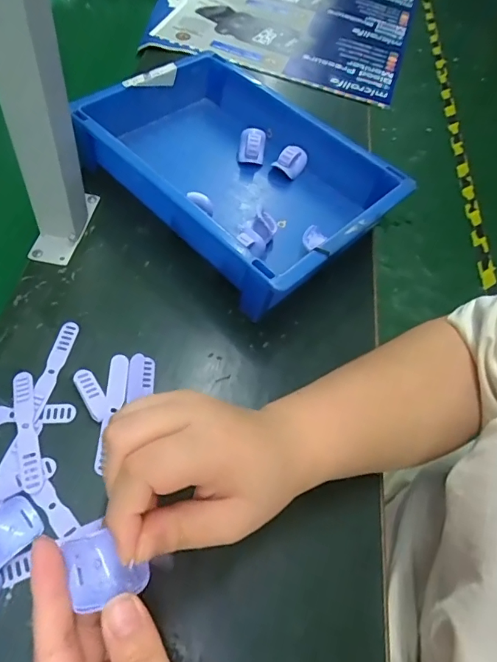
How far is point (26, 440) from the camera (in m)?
0.34
